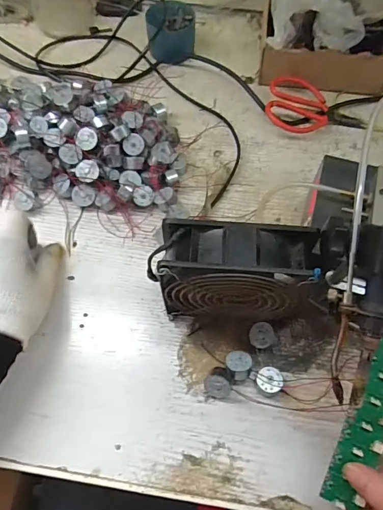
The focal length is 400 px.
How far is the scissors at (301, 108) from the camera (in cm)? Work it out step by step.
Edge pixels: (264, 107), (329, 107)
Physical span across the view ~ 8.1 cm
Span in the image = 329 - 264 = 65 px
Depth = focal length * physical span / span in the image = 400 * 8.1 / 65 = 49.8 cm
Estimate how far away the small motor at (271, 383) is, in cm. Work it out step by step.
Edge pixels: (269, 366), (269, 396)
Physical span across the view ~ 2.7 cm
Span in the image = 396 - 366 = 30 px
Depth = focal length * physical span / span in the image = 400 * 2.7 / 30 = 36.0 cm
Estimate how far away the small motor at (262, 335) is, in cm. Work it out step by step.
Edge pixels: (248, 336), (275, 336)
Physical span across the view ~ 2.5 cm
Span in the image = 275 - 248 = 27 px
Depth = focal length * physical span / span in the image = 400 * 2.5 / 27 = 37.0 cm
